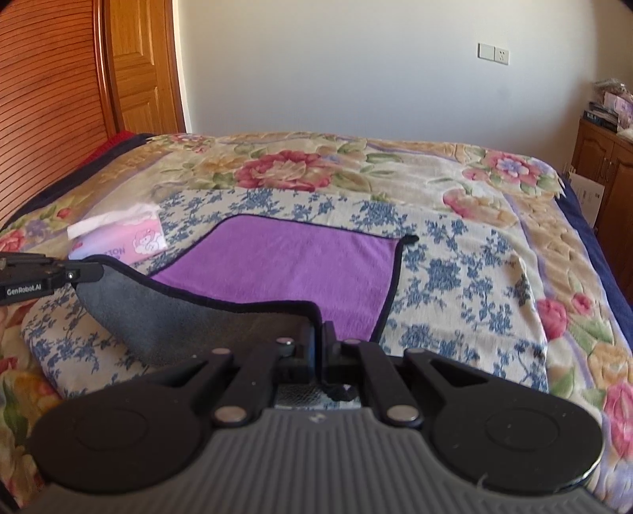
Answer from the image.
Operator: Estimate the distance from the camera to the surface at (95, 263). Report lengths in centimeters.
Robot: 21.5 centimeters, roughly.
Operator: Along the viewing direction, how far away is the surface at (529, 195), in centimeters?
Robot: Looks like 59.3 centimeters.
Operator: Report the depth value at the surface at (541, 298). Report lengths in centimeters.
Robot: The depth is 33.2 centimeters.
Operator: Please tell me the depth of the surface at (144, 146) as seen from the camera. Report lengths in centimeters.
Robot: The depth is 84.8 centimeters.
Operator: What's the range from the camera to the surface at (489, 369), in centimeters?
Robot: The surface at (489, 369) sits about 23.5 centimeters away.
Operator: distance from the surface at (495, 216) to the surface at (489, 369), in centimeters?
Robot: Roughly 38.4 centimeters in a straight line.
Operator: Any idea how far the surface at (529, 195) is from the surface at (541, 298), in centimeters?
Robot: Approximately 40.5 centimeters.
